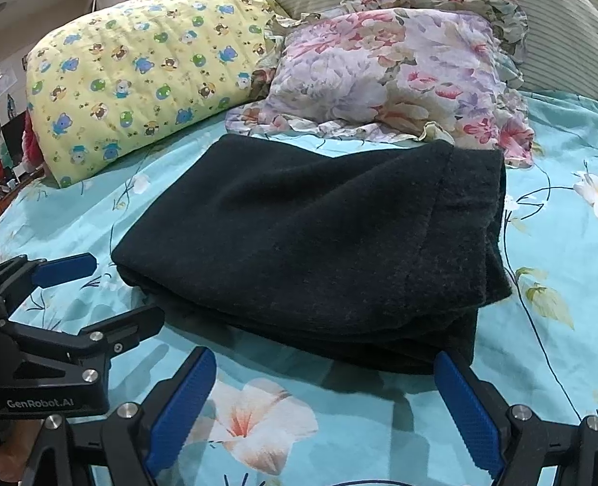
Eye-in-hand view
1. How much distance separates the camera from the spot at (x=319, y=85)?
385 millimetres
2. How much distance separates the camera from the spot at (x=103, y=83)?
350 millimetres
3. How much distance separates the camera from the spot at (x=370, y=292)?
115 millimetres
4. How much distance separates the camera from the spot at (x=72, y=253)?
291 millimetres
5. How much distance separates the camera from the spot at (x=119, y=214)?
333 millimetres
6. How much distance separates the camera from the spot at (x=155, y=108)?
408 millimetres
